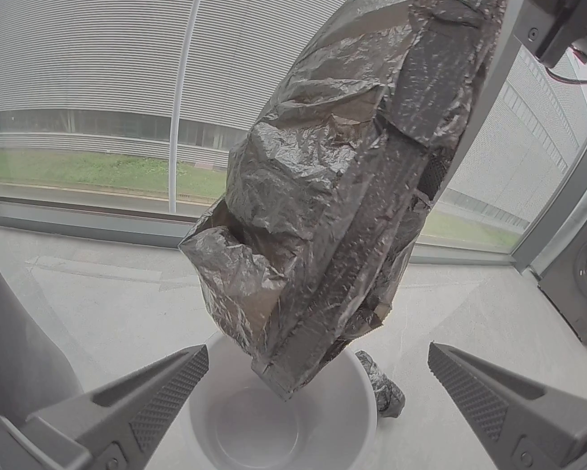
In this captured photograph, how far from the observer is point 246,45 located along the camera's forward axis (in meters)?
0.42

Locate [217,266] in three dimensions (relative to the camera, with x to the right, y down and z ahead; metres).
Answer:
(-0.049, 0.020, 0.147)

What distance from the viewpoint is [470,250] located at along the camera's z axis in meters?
1.13

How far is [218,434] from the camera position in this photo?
1.081ft

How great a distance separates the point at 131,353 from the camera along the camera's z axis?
398mm

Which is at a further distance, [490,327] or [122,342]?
[490,327]

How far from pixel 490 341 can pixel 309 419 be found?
0.81 metres

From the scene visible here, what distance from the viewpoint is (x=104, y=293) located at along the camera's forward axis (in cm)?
47.4

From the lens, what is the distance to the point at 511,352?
649 mm

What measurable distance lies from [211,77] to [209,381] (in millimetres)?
587

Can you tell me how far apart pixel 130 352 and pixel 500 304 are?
147.3 cm

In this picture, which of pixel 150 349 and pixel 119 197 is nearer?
pixel 150 349

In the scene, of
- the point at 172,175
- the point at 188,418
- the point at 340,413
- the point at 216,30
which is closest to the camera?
the point at 188,418

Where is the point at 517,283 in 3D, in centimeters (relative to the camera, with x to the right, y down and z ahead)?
(150.1, 33.5, 113.9)

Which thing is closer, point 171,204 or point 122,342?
point 122,342

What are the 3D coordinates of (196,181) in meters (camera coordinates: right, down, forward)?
(-0.272, -0.147, 0.621)

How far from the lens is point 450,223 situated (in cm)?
96.9

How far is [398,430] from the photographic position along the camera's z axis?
15.83 inches

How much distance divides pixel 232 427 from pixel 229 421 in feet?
0.04

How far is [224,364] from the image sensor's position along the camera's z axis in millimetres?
306

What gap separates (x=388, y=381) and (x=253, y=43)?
31.14 inches

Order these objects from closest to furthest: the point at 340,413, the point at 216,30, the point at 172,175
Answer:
the point at 340,413 → the point at 216,30 → the point at 172,175

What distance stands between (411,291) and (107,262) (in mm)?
983
